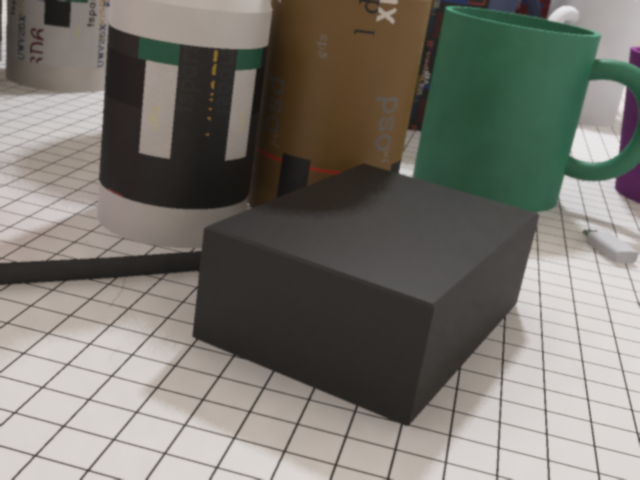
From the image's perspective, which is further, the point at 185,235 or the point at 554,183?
the point at 554,183

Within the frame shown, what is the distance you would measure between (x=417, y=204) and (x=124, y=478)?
0.138 m

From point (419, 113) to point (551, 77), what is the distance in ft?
0.519

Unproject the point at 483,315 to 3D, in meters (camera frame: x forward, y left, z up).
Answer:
(0.261, -0.050, -0.023)

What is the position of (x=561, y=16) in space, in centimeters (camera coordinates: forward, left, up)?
(61.7, -17.4, 16.1)

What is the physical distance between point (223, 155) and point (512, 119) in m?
0.158

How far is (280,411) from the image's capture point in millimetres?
219

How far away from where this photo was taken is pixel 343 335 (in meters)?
0.222

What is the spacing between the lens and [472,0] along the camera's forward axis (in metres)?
0.522

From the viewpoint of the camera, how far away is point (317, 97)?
1.023 feet

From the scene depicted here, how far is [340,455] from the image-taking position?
0.205m

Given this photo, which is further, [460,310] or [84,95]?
[84,95]

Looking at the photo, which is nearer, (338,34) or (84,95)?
(338,34)

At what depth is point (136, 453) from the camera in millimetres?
193

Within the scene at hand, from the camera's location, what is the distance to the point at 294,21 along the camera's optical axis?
1.013 feet

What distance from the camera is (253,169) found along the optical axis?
0.341 m

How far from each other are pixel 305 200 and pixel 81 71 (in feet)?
0.934

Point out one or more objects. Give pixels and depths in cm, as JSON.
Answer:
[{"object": "plug", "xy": [611, 246], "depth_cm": 36.7}]
